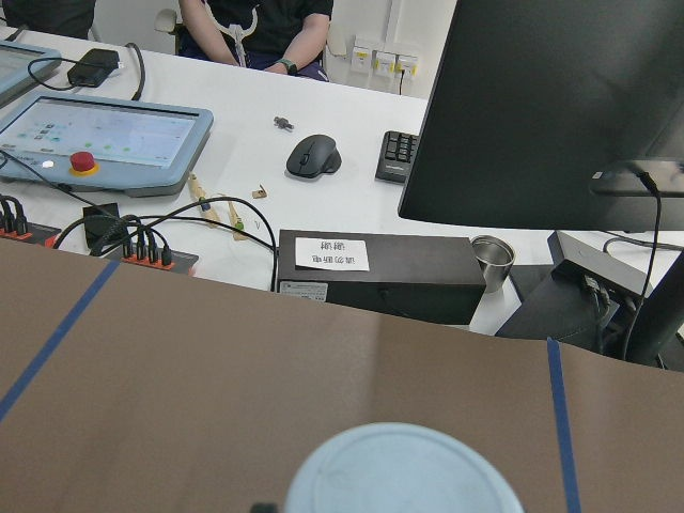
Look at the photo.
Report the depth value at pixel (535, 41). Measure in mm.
363 millimeters.
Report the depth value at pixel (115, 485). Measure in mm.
312 millimeters.
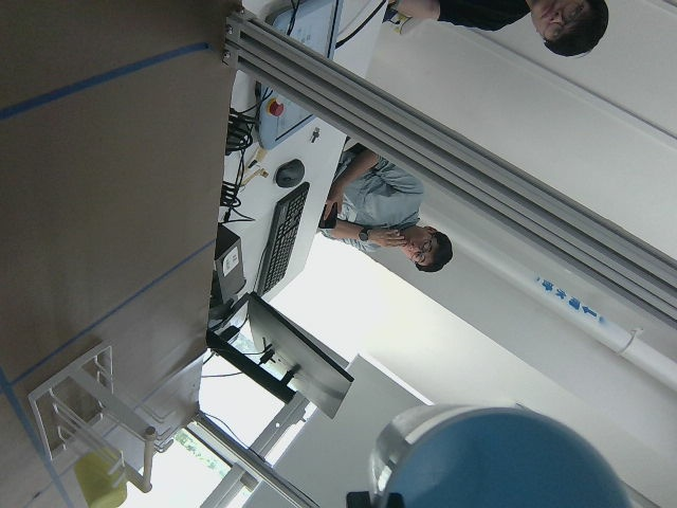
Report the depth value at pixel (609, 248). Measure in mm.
494 millimeters.
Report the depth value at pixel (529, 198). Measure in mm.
509 millimeters.
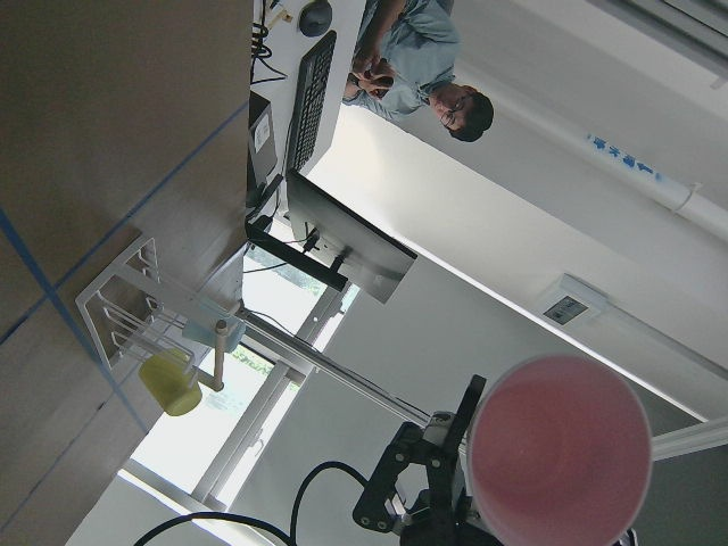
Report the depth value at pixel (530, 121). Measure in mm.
2406 millimeters.
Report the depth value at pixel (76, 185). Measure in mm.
546 millimeters.
